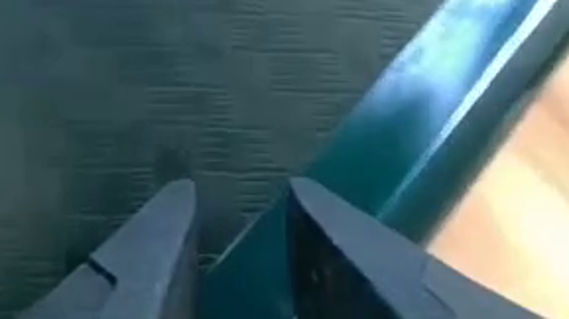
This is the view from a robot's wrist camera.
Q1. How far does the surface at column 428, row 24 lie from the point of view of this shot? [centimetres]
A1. Approx. 13.7 centimetres

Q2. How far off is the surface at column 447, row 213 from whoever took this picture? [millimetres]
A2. Approx. 115 millimetres

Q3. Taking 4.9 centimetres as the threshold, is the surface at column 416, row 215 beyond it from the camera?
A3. Yep

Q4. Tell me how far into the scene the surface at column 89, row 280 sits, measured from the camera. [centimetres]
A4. Approx. 6.8 centimetres

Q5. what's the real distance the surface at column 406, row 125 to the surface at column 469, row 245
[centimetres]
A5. Approx. 3.6 centimetres

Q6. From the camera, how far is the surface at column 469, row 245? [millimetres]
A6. Approx. 140 millimetres

